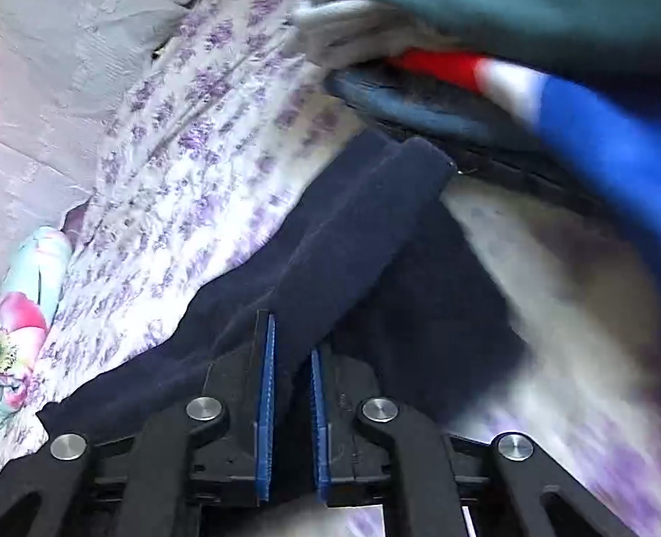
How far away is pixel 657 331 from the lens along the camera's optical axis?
9.3cm

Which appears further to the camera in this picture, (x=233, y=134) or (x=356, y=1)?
(x=233, y=134)

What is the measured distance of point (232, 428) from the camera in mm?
77

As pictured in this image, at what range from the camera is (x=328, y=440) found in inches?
2.98

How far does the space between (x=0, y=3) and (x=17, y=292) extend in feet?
1.904

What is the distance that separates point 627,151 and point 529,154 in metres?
0.052

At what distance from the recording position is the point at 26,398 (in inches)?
23.32

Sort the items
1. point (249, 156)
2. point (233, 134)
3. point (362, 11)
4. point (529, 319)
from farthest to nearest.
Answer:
point (233, 134) > point (249, 156) > point (362, 11) > point (529, 319)

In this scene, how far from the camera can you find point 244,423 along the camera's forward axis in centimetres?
7.8

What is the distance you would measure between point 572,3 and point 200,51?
0.657m

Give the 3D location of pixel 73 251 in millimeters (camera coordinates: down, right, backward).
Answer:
(-24, -576, -871)

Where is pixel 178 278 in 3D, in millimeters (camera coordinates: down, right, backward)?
(11, -133, -372)

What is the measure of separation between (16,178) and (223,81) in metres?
0.583

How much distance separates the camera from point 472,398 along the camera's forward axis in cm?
12.4

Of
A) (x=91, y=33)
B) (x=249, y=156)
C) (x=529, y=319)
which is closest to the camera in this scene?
(x=529, y=319)

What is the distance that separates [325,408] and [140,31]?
0.785 m

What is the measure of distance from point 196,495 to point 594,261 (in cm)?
12.1

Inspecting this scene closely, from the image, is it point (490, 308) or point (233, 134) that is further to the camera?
point (233, 134)

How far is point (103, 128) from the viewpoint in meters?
0.752

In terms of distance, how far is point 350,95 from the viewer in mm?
215

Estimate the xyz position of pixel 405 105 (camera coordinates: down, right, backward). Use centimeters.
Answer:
(-7.2, 3.5, -18.5)

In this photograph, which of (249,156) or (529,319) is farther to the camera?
(249,156)

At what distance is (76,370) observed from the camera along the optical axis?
19.22 inches
